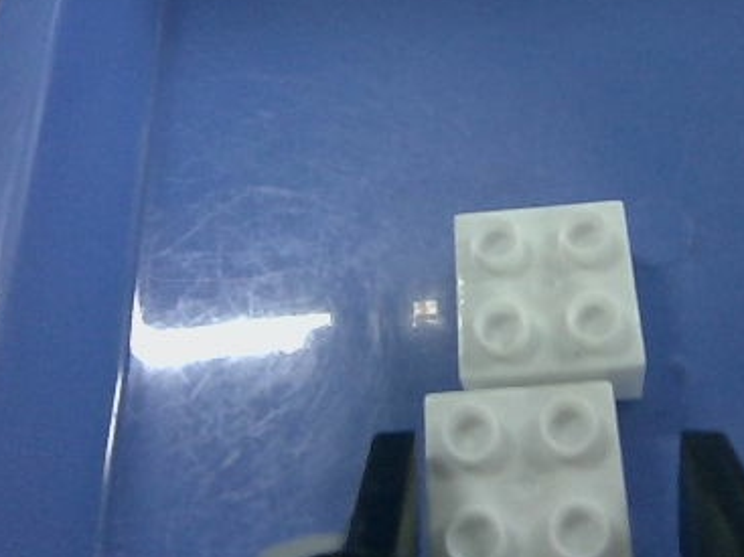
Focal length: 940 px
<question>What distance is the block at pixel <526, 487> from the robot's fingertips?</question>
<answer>0.011 meters</answer>
